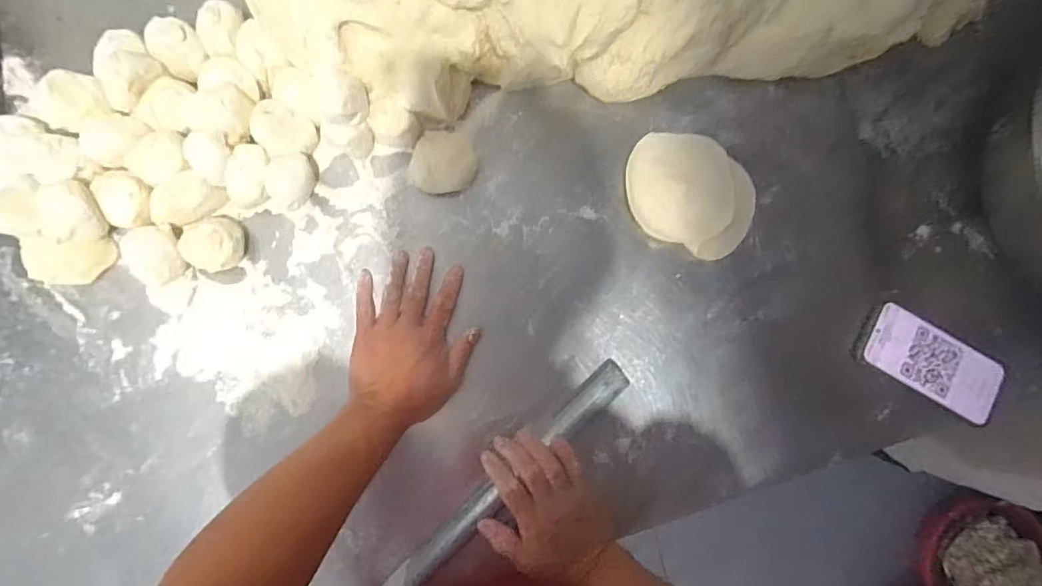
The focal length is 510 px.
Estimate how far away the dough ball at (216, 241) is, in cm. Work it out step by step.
Edges: (176, 245), (247, 245)
Real span across the view ≈ 6.4 cm
Span in the image = 247 - 176 = 71 px
Depth = focal length · real span / span in the image = 510 · 6.4 / 71 = 46.0 cm
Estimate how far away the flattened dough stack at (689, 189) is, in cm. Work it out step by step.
Edges: (625, 195), (756, 195)
Real span across the view ≈ 13.5 cm
Span in the image = 756 - 625 = 131 px
Depth = focal length · real span / span in the image = 510 · 13.5 / 131 = 52.6 cm
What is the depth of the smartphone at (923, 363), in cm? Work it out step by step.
Edges: (870, 327), (996, 399)
Real span across the view ≈ 15.3 cm
Span in the image = √((996 - 870)² + (399 - 327)²) = 145 px
Depth = focal length · real span / span in the image = 510 · 15.3 / 145 = 53.8 cm
